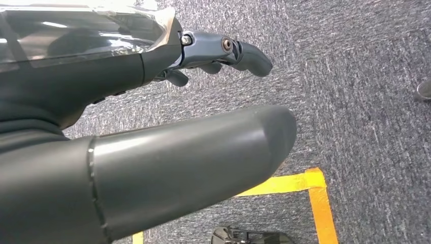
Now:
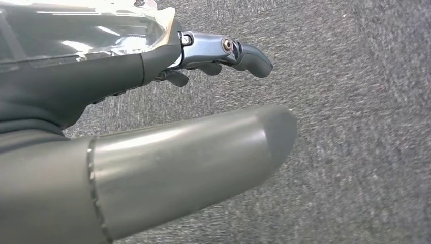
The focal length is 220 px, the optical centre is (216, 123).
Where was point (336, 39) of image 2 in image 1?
out of view
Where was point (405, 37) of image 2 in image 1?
out of view
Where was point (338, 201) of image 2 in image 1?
[337, 161]
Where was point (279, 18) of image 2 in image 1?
out of view
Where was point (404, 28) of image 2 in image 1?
out of view
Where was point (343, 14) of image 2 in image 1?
out of view
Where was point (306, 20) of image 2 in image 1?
out of view
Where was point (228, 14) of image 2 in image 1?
out of view
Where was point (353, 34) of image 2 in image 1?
out of view
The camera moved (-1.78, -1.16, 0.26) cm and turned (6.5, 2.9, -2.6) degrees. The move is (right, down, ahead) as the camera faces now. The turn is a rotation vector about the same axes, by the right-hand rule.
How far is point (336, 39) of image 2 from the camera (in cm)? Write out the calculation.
Match in image 1: out of view, so can't triangulate
Estimated depth ≈ 36.1 cm
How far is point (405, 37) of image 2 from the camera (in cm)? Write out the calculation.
Match in image 1: out of view, so can't triangulate
Estimated depth ≈ 33.3 cm
